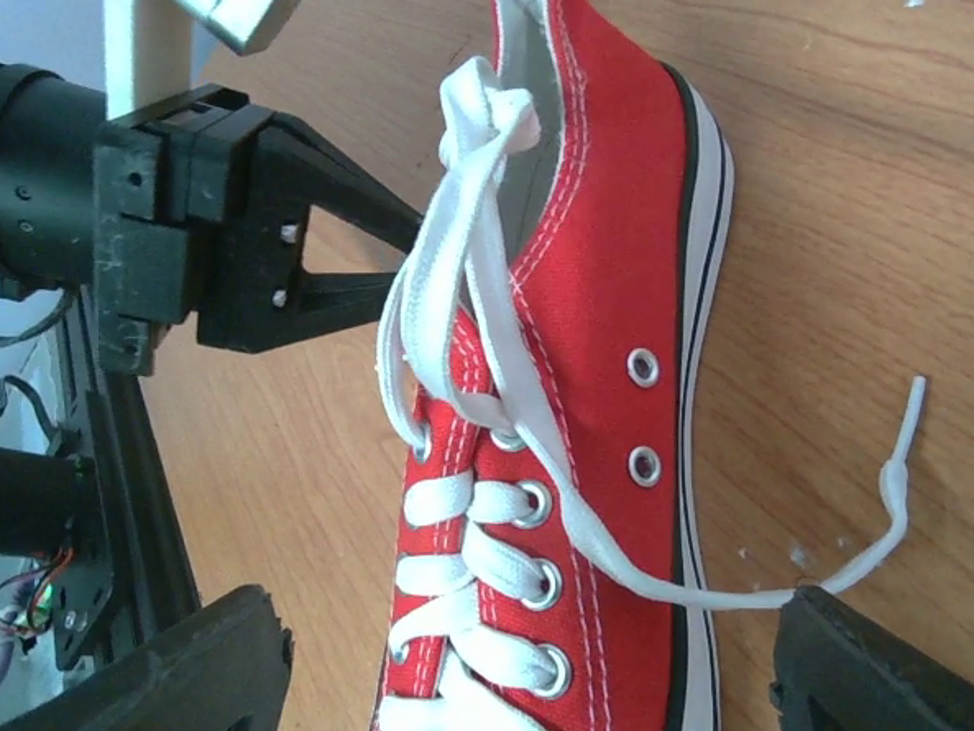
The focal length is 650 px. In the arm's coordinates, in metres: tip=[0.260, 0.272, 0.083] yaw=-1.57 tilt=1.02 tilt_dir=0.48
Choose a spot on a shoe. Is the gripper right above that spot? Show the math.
Shoe: at (546, 311)
Going straight down, the gripper lands at: (644, 633)
Gap right in the image ≈ -0.007 m
Gap up in the image ≈ 0.062 m
Image right, in the arm's axes = (cos(yaw), sin(yaw)) = (cos(-1.57), sin(-1.57)) = (0.001, -1.000)
Image up, in the arm's axes = (-sin(yaw), cos(yaw)) = (1.000, 0.001)
Move = gap right × image right + gap up × image up = -0.007 × (0.001, -1.000) + 0.062 × (1.000, 0.001) = (0.062, 0.007) m
Target = tip + move = (0.260, 0.272) + (0.062, 0.007) = (0.322, 0.279) m
Length of the move = √(0.062² + 0.007²) = 0.062 m
Lined up (within 0.02 m)? 0.062 ≥ 0.02, so no
